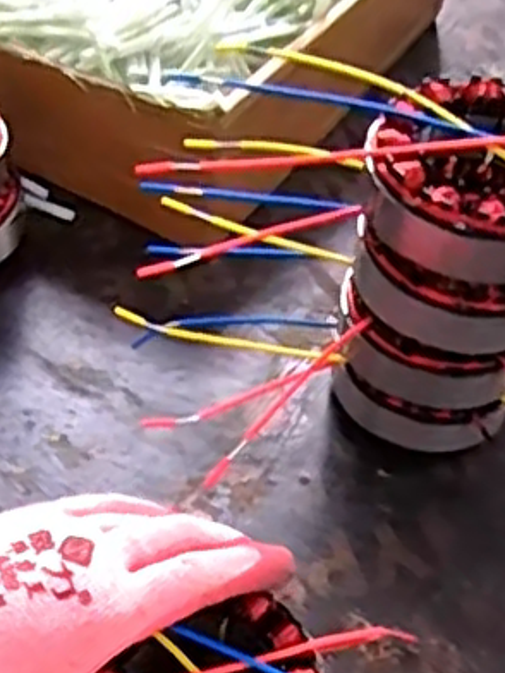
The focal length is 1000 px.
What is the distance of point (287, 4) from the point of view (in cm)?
57.1

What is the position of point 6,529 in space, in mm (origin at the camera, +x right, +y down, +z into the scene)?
(-84, 66, 334)

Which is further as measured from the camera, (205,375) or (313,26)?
(313,26)

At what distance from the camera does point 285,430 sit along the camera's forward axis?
0.469 m

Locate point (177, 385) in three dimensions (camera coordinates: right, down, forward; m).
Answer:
(-0.036, 0.024, 0.483)

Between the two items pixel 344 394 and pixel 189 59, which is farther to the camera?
pixel 189 59

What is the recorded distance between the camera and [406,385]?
1.412 feet

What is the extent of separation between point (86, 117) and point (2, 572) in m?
0.267

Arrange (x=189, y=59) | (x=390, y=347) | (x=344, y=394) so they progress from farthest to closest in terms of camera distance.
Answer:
(x=189, y=59), (x=344, y=394), (x=390, y=347)

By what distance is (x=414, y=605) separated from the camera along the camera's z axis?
412mm

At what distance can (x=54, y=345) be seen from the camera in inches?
19.35

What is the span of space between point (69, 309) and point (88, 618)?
8.85 inches

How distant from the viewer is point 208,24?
1.720ft

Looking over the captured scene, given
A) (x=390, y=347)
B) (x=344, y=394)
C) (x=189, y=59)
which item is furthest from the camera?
(x=189, y=59)

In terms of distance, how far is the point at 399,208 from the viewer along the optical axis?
0.366 m

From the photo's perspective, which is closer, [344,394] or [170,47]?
[344,394]

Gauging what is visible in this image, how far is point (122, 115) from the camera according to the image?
0.489 metres

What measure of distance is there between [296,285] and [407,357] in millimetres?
133

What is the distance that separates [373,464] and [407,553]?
0.150 ft

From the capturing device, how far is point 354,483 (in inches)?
18.00

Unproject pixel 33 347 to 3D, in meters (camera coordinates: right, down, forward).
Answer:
(-0.108, 0.006, 0.492)

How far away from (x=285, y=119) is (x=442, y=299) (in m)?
0.177

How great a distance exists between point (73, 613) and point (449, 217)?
0.185m
